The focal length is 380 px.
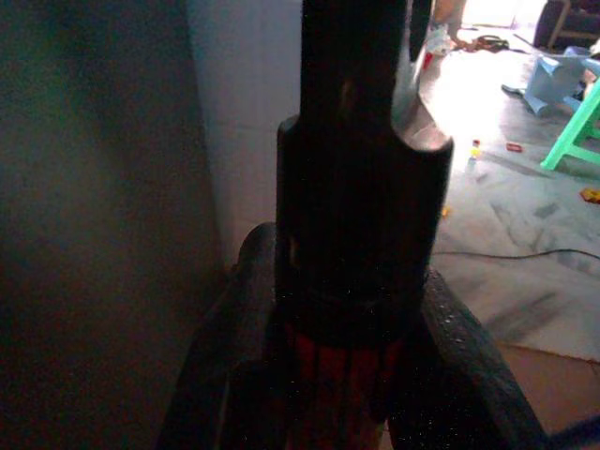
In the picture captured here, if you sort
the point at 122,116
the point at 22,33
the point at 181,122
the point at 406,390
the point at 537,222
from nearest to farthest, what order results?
the point at 406,390, the point at 22,33, the point at 122,116, the point at 181,122, the point at 537,222

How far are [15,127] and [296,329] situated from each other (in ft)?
1.092

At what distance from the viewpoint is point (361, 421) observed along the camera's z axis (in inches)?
2.81

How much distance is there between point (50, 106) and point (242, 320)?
1.161 feet

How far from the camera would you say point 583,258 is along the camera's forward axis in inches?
43.90

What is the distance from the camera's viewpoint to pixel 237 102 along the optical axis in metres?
0.678

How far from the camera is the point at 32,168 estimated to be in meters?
0.313

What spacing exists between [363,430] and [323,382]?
0.054 ft

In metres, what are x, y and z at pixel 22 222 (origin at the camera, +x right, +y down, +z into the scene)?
(-0.229, -0.002, 0.310)

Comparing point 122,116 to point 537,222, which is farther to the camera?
point 537,222

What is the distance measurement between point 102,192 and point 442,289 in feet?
1.362

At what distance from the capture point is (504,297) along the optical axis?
0.987 metres

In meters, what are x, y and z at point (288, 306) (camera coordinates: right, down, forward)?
(-0.002, 0.013, 0.063)

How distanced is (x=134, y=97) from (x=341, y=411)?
1.520 ft

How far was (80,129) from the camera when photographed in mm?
363

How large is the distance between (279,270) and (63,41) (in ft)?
1.228

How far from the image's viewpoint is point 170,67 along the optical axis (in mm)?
522

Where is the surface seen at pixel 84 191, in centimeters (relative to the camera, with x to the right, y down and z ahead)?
(-21.6, -3.4, 37.8)

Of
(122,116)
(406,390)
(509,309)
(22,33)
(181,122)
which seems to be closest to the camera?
(406,390)

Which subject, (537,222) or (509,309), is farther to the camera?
(537,222)

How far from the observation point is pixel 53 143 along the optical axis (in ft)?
1.091

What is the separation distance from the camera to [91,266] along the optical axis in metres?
0.401

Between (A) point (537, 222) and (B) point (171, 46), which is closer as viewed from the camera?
(B) point (171, 46)
